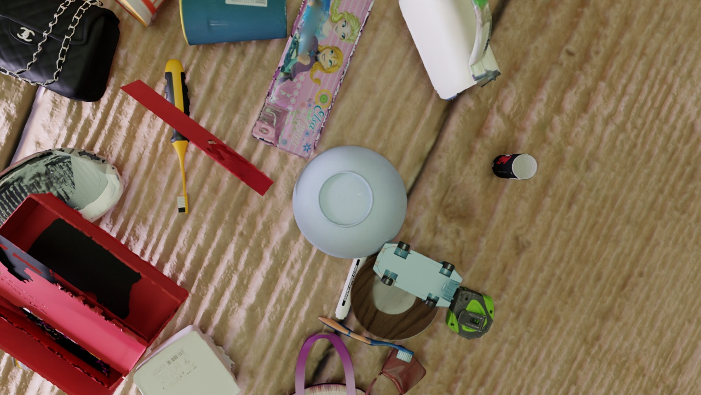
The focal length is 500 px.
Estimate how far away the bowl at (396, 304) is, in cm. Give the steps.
Opposite edges: (357, 273), (424, 330)
Real size parallel to the image plane ≈ 11.7 cm
Size in the image = √((424 - 357)² + (330 - 273)²) = 88 px
Depth = focal length × real size / size in the image = 500 × 11.7 / 88 = 66.5 cm
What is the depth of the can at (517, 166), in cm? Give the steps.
Opposite edges: (491, 167), (537, 167)
Real size parallel to the image plane ≈ 5.8 cm
Size in the image = 537 - 491 = 46 px
Depth = focal length × real size / size in the image = 500 × 5.8 / 46 = 63.0 cm
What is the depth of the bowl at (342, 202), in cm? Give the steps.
Opposite edges: (292, 200), (407, 201)
Real size parallel to the image plane ≈ 14.3 cm
Size in the image = √((407 - 292)² + (201 - 200)²) = 115 px
Depth = focal length × real size / size in the image = 500 × 14.3 / 115 = 62.2 cm
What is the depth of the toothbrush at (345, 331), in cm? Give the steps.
Opposite edges: (318, 317), (412, 358)
Real size parallel to the image plane ≈ 13.5 cm
Size in the image = √((412 - 318)² + (358 - 317)²) = 103 px
Depth = focal length × real size / size in the image = 500 × 13.5 / 103 = 65.5 cm
